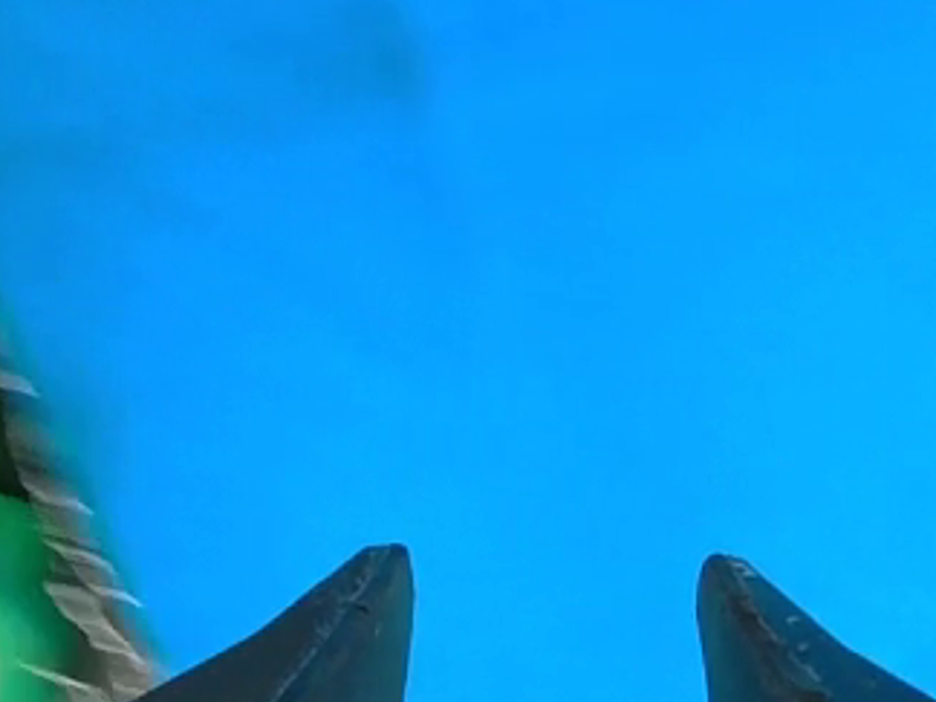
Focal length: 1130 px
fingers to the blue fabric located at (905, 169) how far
~0.161 m
